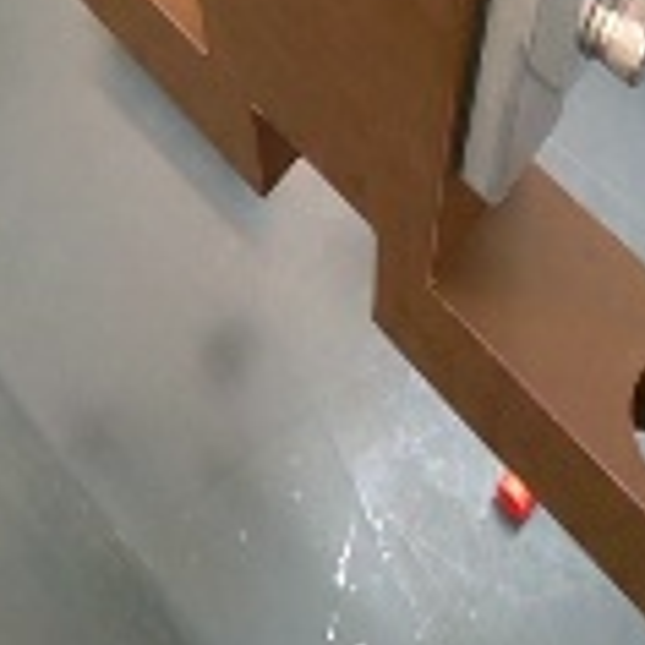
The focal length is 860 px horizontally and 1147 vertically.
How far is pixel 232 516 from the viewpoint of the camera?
15.02 inches

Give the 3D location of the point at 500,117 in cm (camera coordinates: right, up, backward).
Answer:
(2.5, 2.2, -12.0)

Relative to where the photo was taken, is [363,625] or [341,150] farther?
[363,625]

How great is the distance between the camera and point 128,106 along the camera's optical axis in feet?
1.48

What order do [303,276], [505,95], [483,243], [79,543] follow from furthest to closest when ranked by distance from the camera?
[303,276] → [79,543] → [483,243] → [505,95]

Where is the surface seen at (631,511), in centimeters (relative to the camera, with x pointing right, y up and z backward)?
(5.2, -2.4, -15.0)

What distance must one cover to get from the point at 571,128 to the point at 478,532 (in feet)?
0.56

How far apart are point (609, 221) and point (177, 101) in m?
0.28

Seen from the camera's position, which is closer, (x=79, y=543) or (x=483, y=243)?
(x=483, y=243)

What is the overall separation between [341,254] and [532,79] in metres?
0.31

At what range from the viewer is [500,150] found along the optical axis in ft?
0.41

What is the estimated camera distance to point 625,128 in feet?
1.46

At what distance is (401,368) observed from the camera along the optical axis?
40.4 cm

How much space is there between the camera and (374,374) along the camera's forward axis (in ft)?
1.32

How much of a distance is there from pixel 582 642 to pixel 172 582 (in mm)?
171

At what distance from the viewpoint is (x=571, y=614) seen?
1.209 feet

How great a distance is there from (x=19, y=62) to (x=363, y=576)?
0.912ft

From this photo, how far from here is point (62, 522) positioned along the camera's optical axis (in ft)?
1.18

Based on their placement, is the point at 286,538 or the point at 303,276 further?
the point at 303,276

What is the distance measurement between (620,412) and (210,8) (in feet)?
0.31

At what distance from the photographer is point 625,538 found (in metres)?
0.16

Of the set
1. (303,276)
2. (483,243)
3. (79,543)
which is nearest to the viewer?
(483,243)

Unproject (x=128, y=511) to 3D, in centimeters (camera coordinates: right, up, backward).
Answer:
(-8.5, -6.1, -38.2)
